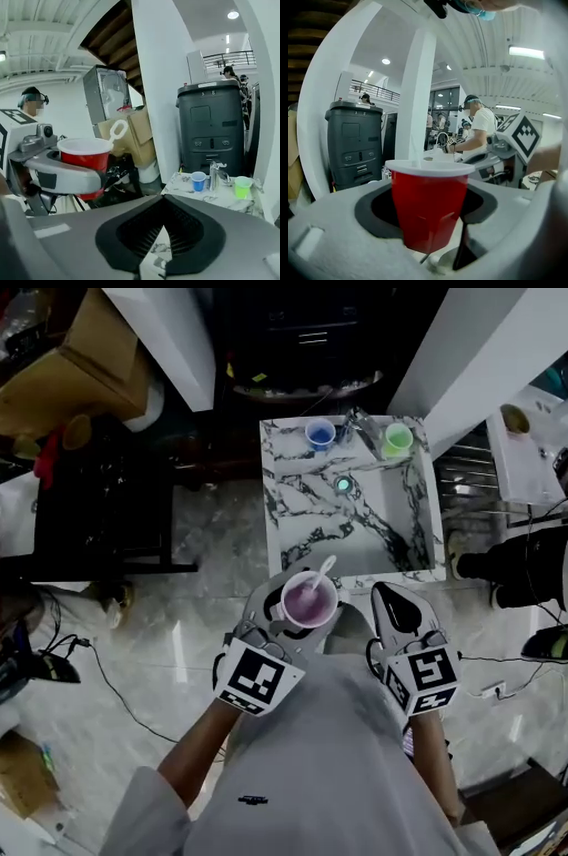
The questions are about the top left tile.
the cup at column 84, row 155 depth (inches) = 4
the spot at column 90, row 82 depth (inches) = 61
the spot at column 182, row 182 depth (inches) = 20
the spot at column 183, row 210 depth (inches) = 3
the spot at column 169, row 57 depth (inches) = 43
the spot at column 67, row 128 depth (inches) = 110
